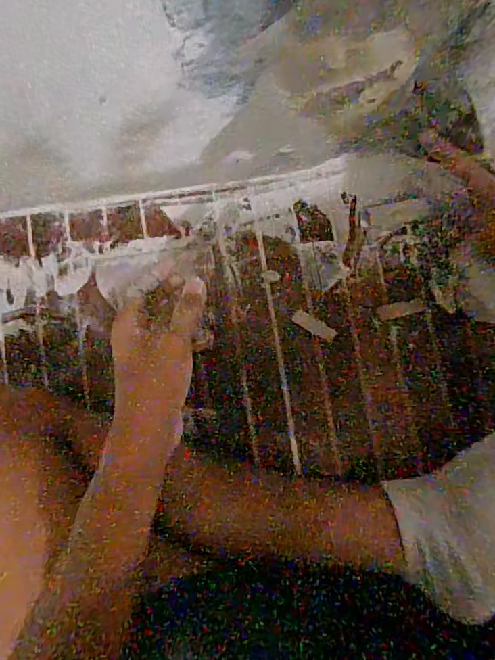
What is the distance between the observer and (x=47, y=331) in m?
0.462

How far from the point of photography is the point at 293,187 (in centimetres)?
48.6

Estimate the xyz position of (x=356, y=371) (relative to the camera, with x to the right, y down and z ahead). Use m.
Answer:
(0.108, 0.042, 0.461)

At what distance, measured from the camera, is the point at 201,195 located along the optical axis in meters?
0.485

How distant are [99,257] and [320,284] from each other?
22.8 cm

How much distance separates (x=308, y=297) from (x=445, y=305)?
138 mm

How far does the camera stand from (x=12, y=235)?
0.471 meters

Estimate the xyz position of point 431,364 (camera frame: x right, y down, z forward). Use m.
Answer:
(0.182, 0.034, 0.458)

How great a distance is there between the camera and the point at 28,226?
18.67 inches

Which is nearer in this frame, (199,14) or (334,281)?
(199,14)

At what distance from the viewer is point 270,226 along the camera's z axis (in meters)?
0.481

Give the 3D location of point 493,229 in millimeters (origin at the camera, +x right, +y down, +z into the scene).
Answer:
(259, -106, 485)

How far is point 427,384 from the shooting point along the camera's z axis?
17.88 inches

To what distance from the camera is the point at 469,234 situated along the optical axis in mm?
479

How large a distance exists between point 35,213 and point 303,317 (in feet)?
0.969

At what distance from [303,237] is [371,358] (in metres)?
0.143

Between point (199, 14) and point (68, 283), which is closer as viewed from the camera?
point (199, 14)

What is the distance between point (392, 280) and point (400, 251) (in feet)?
0.102

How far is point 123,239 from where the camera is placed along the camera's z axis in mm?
477

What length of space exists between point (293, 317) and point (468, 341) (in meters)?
0.174
